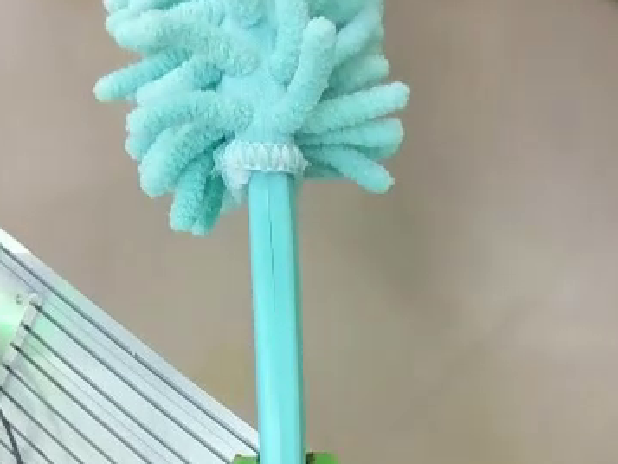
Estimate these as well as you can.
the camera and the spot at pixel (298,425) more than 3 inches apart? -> yes
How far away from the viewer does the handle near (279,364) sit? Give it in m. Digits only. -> 0.118
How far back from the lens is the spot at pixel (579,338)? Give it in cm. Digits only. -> 39.3
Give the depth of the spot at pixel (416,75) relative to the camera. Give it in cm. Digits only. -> 43.4
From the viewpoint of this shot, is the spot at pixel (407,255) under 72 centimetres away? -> yes
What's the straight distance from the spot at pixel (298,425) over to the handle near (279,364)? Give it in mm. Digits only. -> 13
